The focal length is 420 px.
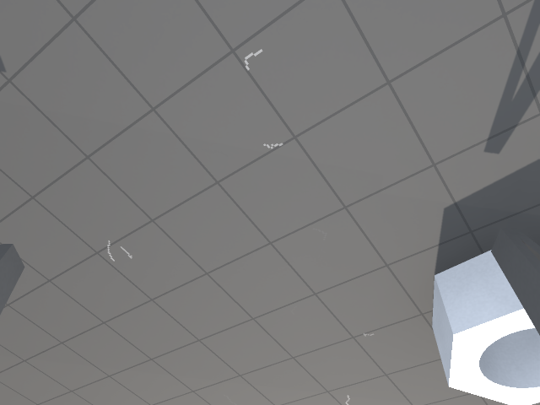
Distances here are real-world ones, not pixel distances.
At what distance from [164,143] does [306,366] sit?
3.73 inches

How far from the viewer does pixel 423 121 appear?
0.09 m

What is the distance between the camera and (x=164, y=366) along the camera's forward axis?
15.7 cm

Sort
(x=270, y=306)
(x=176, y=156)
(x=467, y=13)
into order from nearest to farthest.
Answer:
(x=467, y=13)
(x=176, y=156)
(x=270, y=306)

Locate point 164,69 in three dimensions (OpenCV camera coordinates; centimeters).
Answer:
(-2.3, -2.9, 9.1)

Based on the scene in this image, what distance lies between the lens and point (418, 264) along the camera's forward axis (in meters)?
0.12

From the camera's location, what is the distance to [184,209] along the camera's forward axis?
0.11 meters

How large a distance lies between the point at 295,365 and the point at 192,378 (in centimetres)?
4.1

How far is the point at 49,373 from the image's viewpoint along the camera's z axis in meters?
0.17

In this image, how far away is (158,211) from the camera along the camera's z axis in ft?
0.37

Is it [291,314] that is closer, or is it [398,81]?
[398,81]

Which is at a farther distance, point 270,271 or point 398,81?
point 270,271

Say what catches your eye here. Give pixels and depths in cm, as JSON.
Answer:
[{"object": "nut", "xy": [477, 322], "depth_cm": 10.0}]

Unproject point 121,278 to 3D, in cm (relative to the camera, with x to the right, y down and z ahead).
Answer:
(-4.6, 2.4, 13.1)

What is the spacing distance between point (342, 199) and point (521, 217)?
0.04m

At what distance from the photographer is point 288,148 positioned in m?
0.10

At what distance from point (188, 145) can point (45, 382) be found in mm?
134

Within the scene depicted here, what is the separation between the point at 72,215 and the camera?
0.12 meters
